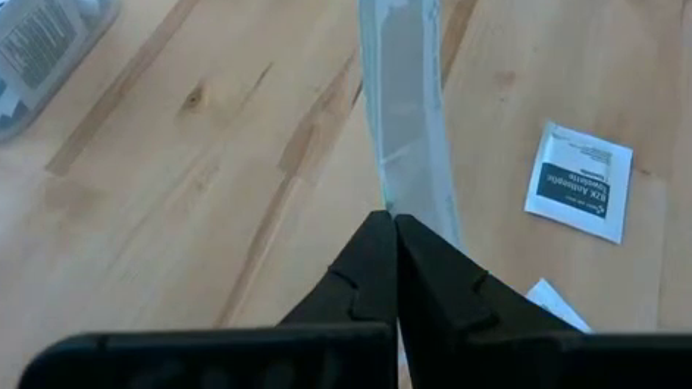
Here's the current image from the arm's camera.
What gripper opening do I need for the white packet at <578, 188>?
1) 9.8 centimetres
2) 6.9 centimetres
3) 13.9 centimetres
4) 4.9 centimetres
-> 4) 4.9 centimetres
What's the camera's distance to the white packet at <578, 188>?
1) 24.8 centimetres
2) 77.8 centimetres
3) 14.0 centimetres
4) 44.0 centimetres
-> 1) 24.8 centimetres
